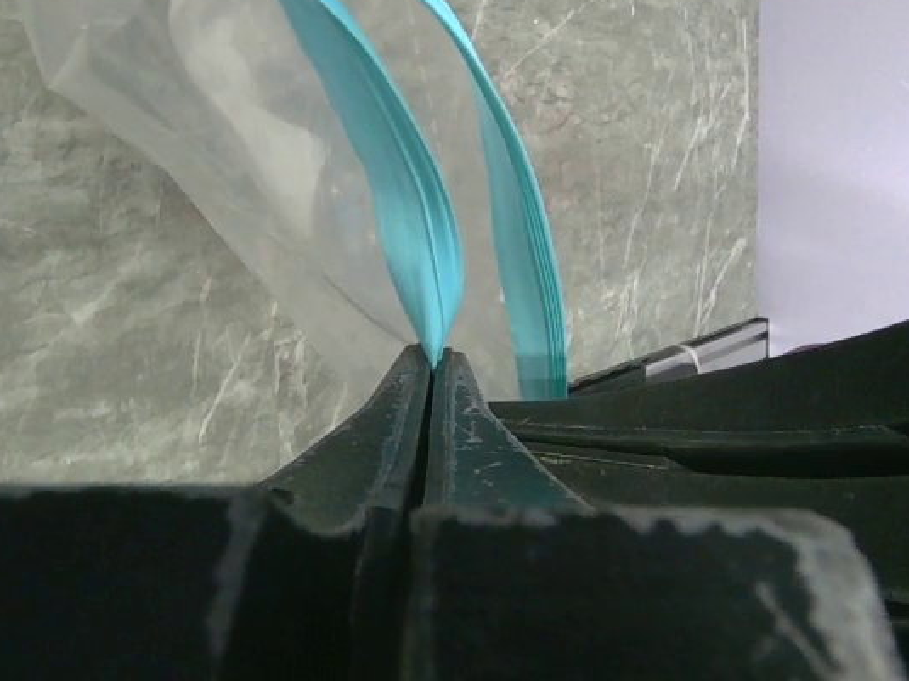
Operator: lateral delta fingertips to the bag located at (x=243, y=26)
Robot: Left 0.095 m.
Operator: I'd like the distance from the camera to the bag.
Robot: Approx. 0.322 m.
